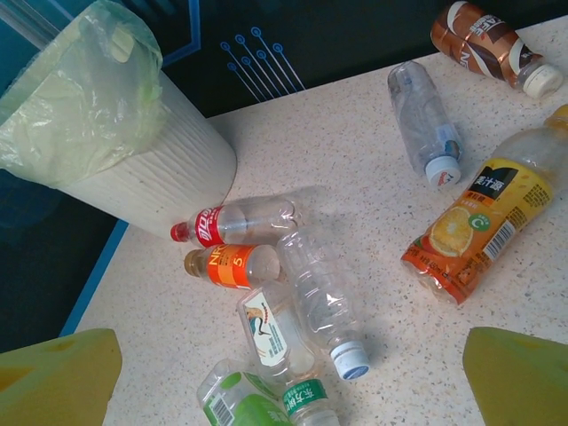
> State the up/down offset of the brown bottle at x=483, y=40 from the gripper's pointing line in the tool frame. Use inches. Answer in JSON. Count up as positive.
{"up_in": 3.1}
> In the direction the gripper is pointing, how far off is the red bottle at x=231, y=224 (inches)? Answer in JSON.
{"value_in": 13.8}
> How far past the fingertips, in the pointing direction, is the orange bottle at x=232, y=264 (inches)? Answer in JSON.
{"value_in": 11.1}
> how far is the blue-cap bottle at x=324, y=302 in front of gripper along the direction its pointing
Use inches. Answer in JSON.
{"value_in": 7.7}
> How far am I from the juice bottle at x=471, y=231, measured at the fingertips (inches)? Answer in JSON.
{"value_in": 9.7}
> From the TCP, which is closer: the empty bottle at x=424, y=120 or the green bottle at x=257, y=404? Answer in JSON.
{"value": "green bottle"}
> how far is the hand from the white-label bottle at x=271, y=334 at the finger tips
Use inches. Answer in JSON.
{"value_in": 10.4}
